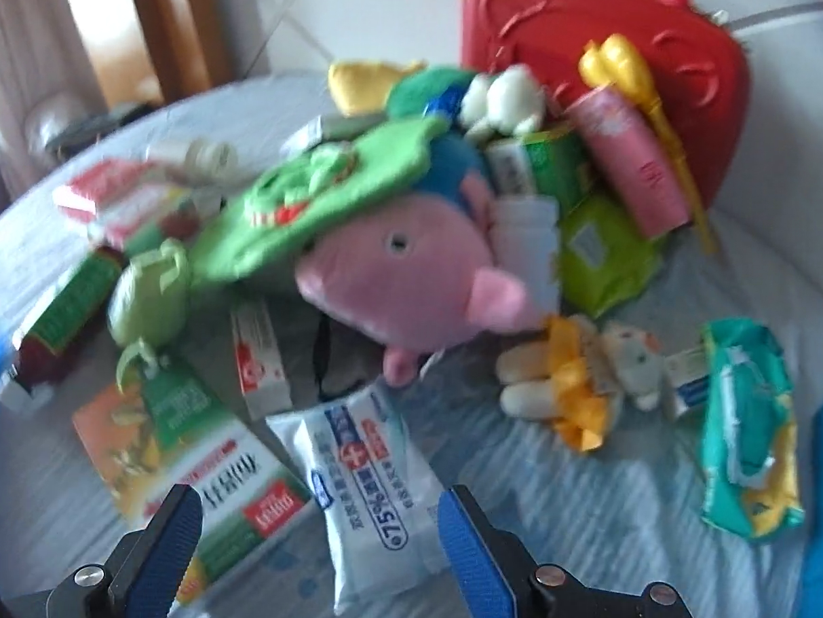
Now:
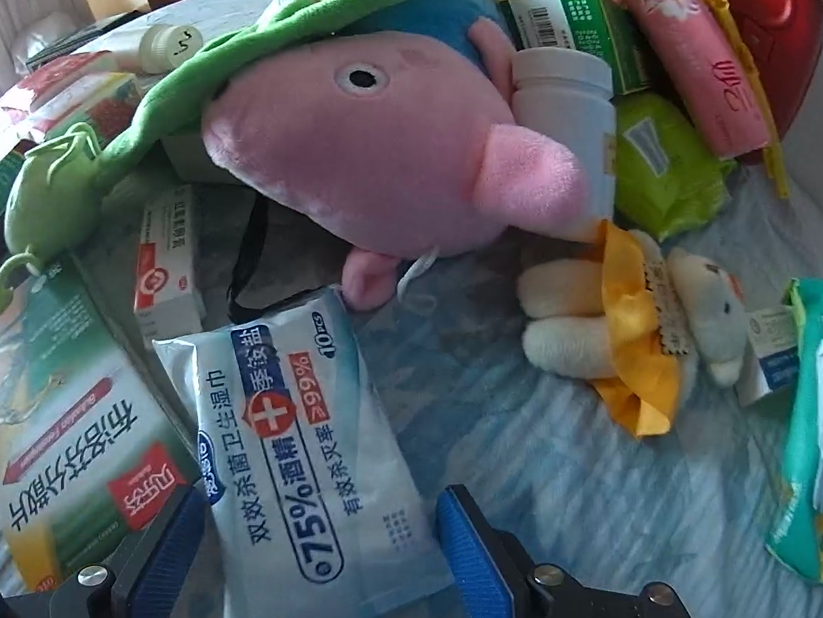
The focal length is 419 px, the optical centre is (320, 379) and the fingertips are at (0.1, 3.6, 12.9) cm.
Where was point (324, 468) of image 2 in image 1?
[389, 484]
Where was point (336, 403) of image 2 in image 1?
[392, 447]
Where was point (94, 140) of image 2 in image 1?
[185, 259]
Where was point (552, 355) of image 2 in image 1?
[519, 407]
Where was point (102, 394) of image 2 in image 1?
[230, 451]
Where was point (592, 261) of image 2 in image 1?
[543, 342]
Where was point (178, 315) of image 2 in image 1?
[277, 396]
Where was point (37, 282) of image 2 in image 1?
[150, 368]
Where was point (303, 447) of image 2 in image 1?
[376, 473]
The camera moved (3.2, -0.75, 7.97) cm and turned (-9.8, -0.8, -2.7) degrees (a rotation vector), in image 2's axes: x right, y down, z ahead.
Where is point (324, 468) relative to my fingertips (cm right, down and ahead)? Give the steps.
Same point in image 1: (389, 484)
Lens distortion: small
Corrected for the turn = (389, 484) rotated by (9.8, 0.8, 2.7) degrees = (390, 414)
Shift in x = 390 − 324 = 66 px
Pixels from centre = 390 − 320 = 70 px
Depth = (focal length × move right − pixels from centre × move ahead) ÷ shift = (419 × 3.2 − 70 × 7.97) ÷ 66 = (1340.8 − 557.9) ÷ 66 = 782.9 ÷ 66 = 11.9 cm
Right of the camera = (x − centre x) × depth ÷ focal length = (324 − 320) × 11.9 ÷ 419 = 0.1 cm
Down from the camera = (y − centre y) × depth ÷ focal length = (468 − 379) × 11.9 ÷ 419 = 2.5 cm
From the fingertips = (right, down, depth) − fingertips = (0.1, 2.5, 11.9) − (0.1, 3.6, 12.9) = (0.0, -1.1, -1.0) cm
Is that point where the fingertips would close? maybe
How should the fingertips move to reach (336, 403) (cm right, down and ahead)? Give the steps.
Same point in image 1: (392, 447)
Lens distortion: small
Corrected for the turn = (392, 447) rotated by (9.8, 0.8, 2.7) degrees = (395, 378)
Shift in x = 395 − 336 = 59 px
Pixels from centre = 395 − 320 = 75 px
Depth = (focal length × move right − pixels from centre × move ahead) ÷ shift = (419 × 3.2 − 75 × 7.97) ÷ 59 = (1340.8 − 597.75) ÷ 59 = 743.05 ÷ 59 = 12.6 cm
Right of the camera = (x − centre x) × depth ÷ focal length = (336 − 320) × 12.6 ÷ 419 = 0.5 cm
Down from the camera = (y − centre y) × depth ÷ focal length = (403 − 379) × 12.6 ÷ 419 = 0.7 cm
From the fingertips = (right, down, depth) − fingertips = (0.5, 0.7, 12.6) − (0.1, 3.6, 12.9) = (0.4, -2.9, -0.3) cm
Is that point where the fingertips would close? no
